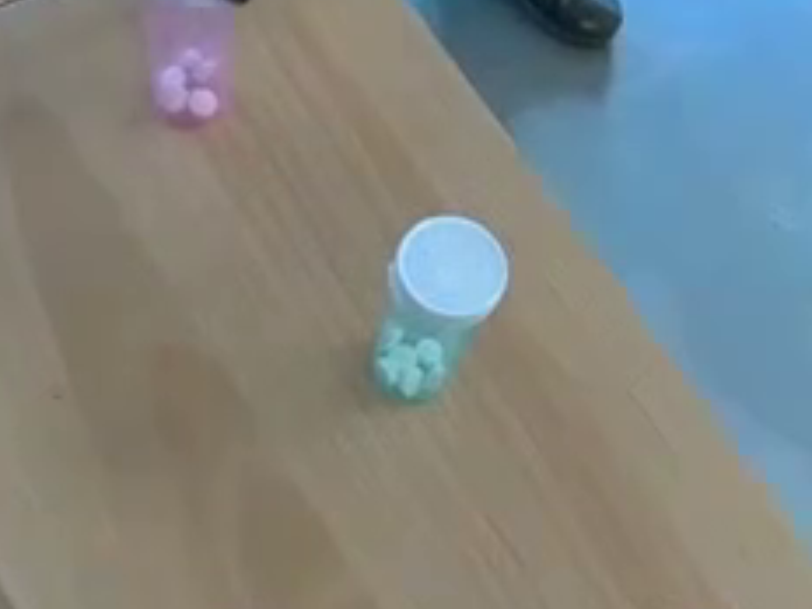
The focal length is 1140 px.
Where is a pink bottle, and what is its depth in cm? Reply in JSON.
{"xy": [187, 15], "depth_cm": 34.1}
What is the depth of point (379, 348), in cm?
30.9
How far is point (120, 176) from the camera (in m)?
0.324
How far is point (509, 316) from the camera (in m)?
0.331
